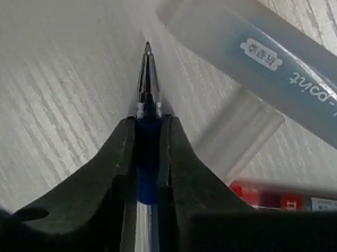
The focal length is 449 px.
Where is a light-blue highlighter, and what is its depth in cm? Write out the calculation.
Location: (312, 94)
Edge pixels: (291, 117), (334, 55)
Size in the image = √((334 - 291)² + (117 - 55)²) = 75 px
Actual size ≈ 2.3 cm
Distance from the camera = focal length × actual size / size in the image = 449 × 2.3 / 75 = 13.8 cm
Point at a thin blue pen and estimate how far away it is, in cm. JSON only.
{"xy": [148, 90], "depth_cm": 14.4}
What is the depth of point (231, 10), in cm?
13.1
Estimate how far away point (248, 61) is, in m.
0.13
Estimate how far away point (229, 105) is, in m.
0.15
